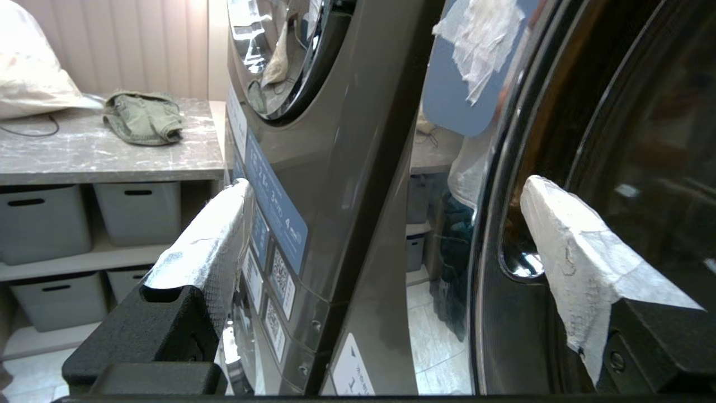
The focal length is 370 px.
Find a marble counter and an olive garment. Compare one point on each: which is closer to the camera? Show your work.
Marble counter: pixel (112, 156), depth ≈ 107.6 cm
Olive garment: pixel (142, 117), depth ≈ 118.8 cm
Comparison: 107.6 < 118.8
Answer: marble counter
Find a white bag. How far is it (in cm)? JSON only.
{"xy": [27, 83], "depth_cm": 104.8}
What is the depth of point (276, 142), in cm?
52.2
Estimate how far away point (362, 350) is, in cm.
34.4
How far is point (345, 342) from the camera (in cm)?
38.2
